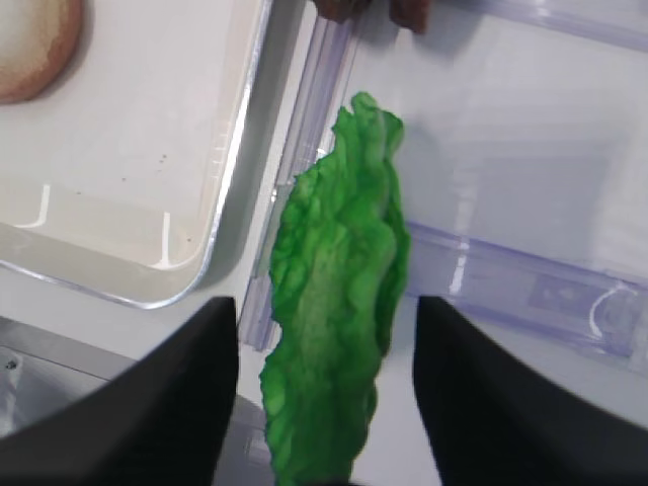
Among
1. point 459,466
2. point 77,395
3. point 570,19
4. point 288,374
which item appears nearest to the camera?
point 459,466

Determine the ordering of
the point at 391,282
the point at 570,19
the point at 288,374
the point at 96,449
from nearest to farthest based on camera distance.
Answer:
the point at 96,449
the point at 391,282
the point at 288,374
the point at 570,19

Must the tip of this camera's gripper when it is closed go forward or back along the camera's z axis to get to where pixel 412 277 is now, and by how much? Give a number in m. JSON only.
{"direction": "forward", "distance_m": 0.101}

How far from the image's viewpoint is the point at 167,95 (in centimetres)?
22.5

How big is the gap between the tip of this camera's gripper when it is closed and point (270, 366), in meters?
0.08

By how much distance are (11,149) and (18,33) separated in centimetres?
5.4

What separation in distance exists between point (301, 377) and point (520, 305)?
0.371 feet

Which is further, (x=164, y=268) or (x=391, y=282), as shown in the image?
(x=164, y=268)

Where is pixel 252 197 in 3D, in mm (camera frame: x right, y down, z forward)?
(-34, -14, 227)

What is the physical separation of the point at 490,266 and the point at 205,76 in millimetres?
152

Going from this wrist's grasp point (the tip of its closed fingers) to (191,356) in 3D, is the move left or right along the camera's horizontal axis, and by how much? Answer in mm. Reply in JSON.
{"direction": "left", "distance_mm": 24}

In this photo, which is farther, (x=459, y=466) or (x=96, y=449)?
(x=459, y=466)

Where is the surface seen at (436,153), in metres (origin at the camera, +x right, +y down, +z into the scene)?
(0.048, -0.032, 0.215)

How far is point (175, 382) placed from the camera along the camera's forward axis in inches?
3.14

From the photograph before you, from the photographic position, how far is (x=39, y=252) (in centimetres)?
22.9

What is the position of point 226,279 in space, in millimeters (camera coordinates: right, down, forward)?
(-48, 25, 235)

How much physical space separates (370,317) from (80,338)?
0.20 metres

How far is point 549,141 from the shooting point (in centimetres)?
20.9

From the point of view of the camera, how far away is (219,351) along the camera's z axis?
10.3 centimetres

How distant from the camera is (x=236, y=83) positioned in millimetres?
220

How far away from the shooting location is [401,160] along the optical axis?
21.8 cm

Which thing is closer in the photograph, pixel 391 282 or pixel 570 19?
pixel 391 282

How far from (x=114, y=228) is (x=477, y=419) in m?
0.20

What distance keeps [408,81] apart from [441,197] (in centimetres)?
5.2

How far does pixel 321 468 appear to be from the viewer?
0.12 m

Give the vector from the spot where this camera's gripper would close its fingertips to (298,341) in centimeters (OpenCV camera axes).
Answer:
(-0.9, 1.3, 4.2)

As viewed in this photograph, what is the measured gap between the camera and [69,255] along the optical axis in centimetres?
23.1
